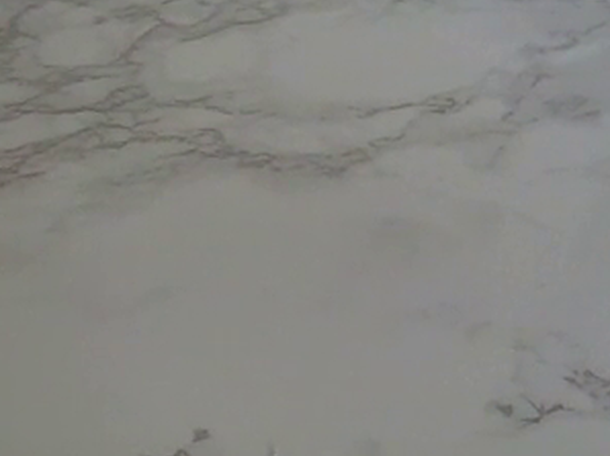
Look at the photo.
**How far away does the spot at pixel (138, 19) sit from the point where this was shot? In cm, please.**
27.4

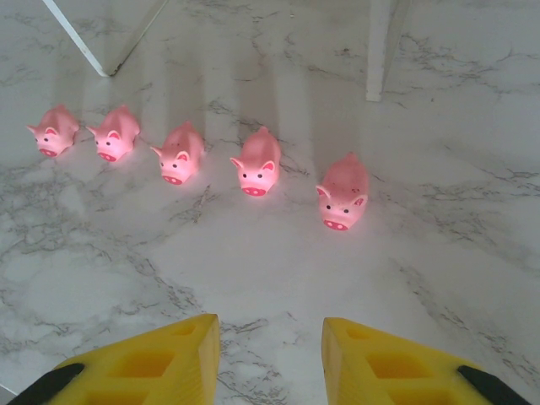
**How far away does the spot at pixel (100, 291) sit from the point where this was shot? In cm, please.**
24.2

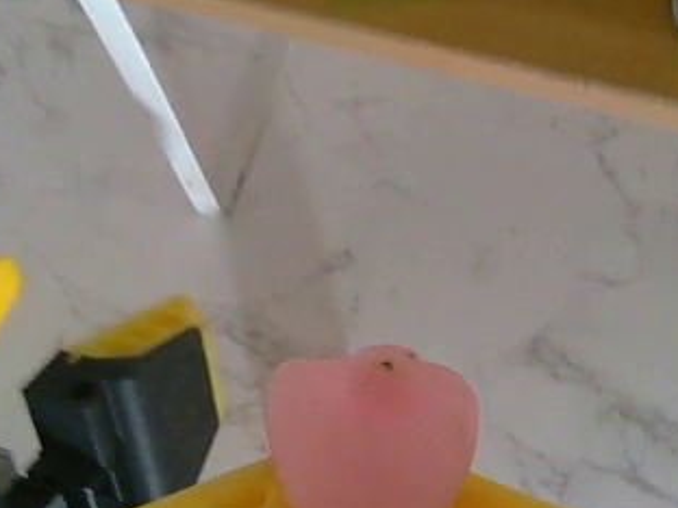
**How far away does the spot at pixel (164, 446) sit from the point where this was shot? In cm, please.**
23.0

